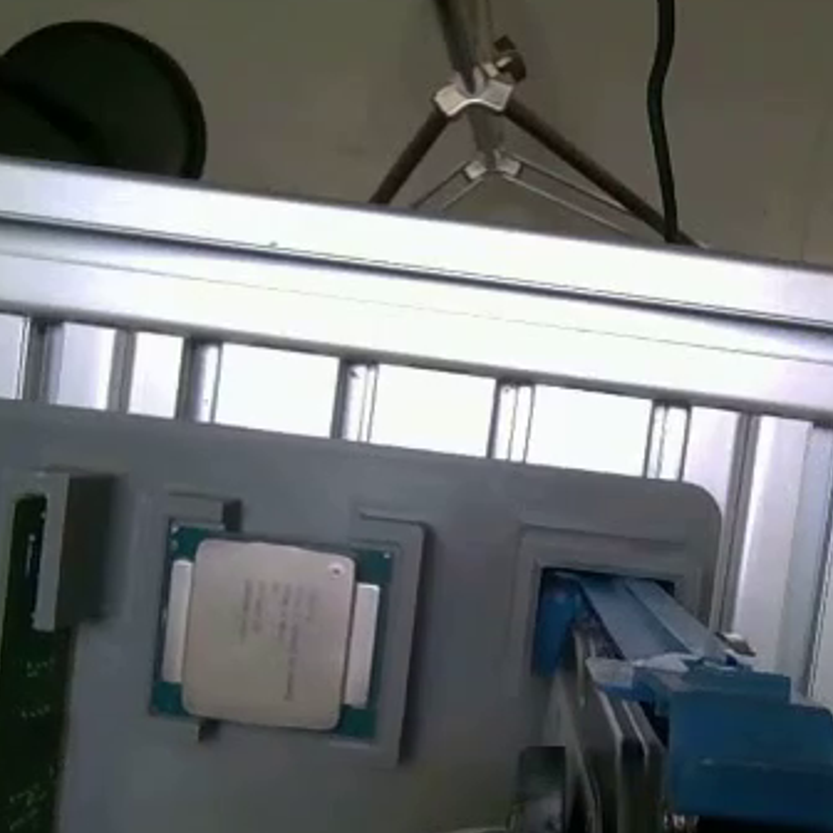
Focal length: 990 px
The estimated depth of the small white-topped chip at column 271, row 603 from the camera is 22.8 centimetres.
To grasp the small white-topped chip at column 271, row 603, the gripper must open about 3.8 centimetres.
